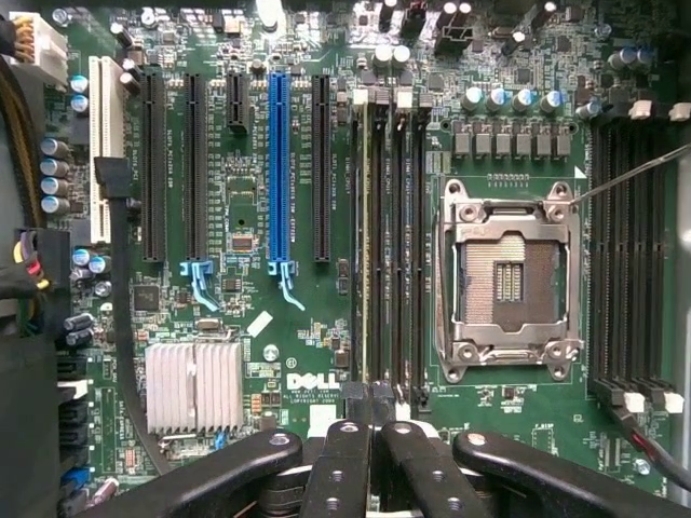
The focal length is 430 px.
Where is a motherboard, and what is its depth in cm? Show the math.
Position in the image: (279, 236)
Edge pixels: (72, 247), (673, 247)
Apparent span = 673 - 72 = 601 px
Real span ≈ 31.1 cm
Depth = focal length · real span / apparent span = 430 · 31.1 / 601 = 22.3 cm
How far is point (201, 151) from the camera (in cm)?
20.6
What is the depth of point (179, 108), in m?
0.212
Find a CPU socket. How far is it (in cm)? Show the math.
Position in the image: (507, 269)
Edge pixels: (506, 200), (509, 365)
Apparent span = √((509 - 506)² + (365 - 200)²) = 165 px
Real span ≈ 8.5 cm
Depth = focal length · real span / apparent span = 430 · 8.5 / 165 = 22.2 cm
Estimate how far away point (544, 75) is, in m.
0.220
